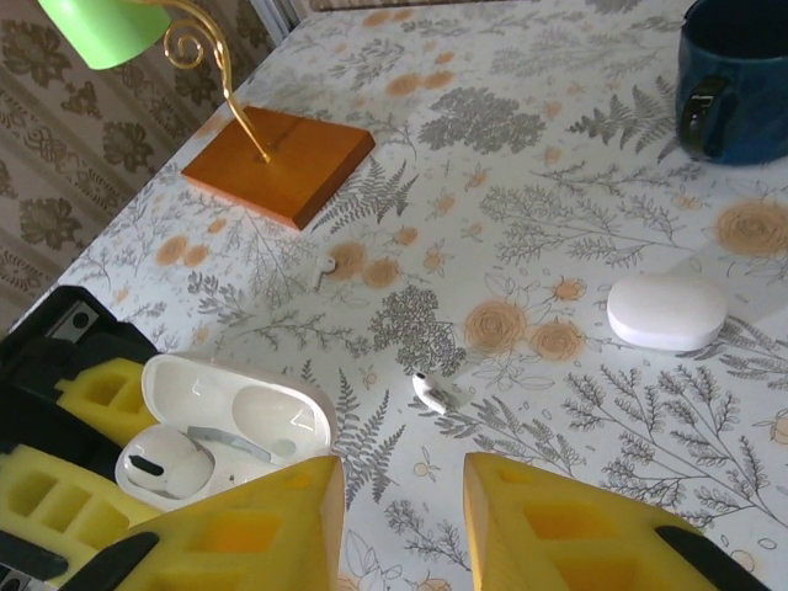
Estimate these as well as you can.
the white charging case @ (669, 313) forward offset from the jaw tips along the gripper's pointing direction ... 16.3 cm
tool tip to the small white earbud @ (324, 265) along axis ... 30.6 cm
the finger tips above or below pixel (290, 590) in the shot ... above
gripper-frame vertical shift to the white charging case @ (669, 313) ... down: 4.8 cm
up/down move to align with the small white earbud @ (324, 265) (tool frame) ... down: 7.6 cm
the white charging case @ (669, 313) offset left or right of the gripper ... right: 14.9 cm
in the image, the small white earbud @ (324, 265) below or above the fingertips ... above
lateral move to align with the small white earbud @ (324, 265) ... left: 6.0 cm
